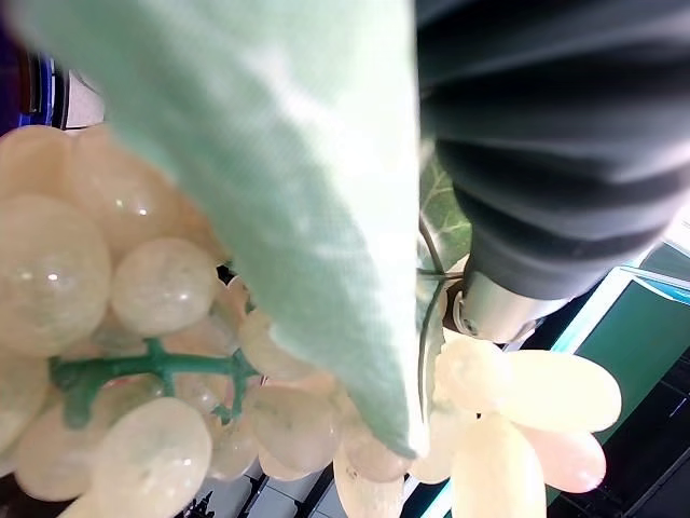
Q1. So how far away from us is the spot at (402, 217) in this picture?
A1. about 6.9 centimeters

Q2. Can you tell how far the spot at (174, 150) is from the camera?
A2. about 6.0 centimeters

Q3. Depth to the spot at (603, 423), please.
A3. about 10.7 centimeters

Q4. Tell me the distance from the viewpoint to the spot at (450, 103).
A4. about 5.1 centimeters

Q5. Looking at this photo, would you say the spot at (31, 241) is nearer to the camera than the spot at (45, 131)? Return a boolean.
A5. true

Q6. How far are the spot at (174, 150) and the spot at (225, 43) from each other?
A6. about 2.3 centimeters

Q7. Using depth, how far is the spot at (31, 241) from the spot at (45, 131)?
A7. about 4.1 centimeters

